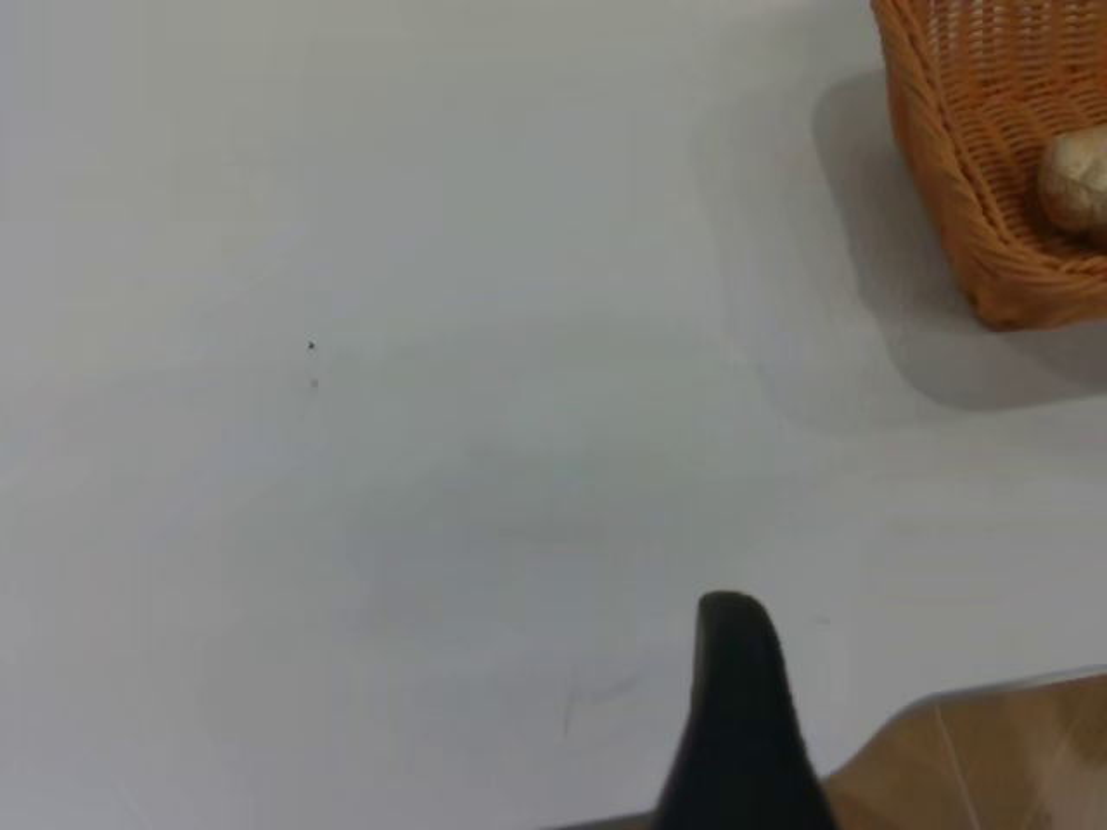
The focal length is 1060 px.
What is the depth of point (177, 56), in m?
0.587
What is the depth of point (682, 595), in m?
0.436
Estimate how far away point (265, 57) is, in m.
0.585
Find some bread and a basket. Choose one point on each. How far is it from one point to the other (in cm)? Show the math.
Bread: at (1076, 178), depth ~ 46.3 cm
Basket: at (993, 258), depth ~ 40.4 cm
Offset across the image ~ 7.3 cm
Depth offset = 46.3 - 40.4 = 5.9 cm
Distance = sqrt(offset across the image**2 + depth offset**2) = sqrt(7.3**2 + 5.9**2) = 9.4 cm
